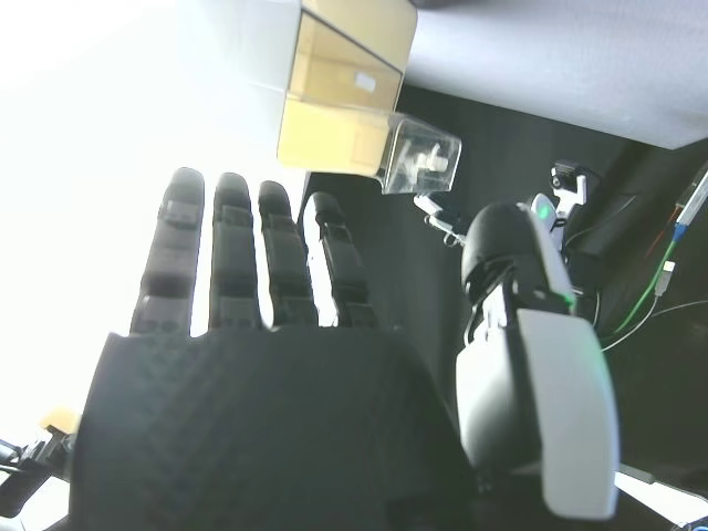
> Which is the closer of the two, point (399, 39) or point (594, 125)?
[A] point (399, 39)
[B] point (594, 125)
[A] point (399, 39)
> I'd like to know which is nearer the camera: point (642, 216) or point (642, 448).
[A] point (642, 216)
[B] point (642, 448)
[A] point (642, 216)
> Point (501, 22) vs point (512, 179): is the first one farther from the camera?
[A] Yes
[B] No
[B] No
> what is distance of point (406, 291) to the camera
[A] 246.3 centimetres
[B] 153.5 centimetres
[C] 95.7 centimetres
[C] 95.7 centimetres
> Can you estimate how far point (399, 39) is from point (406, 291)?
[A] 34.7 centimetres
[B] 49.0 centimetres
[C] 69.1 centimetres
[C] 69.1 centimetres
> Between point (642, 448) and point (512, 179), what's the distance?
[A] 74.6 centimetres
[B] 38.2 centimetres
[A] 74.6 centimetres
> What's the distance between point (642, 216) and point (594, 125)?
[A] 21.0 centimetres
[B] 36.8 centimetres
[A] 21.0 centimetres
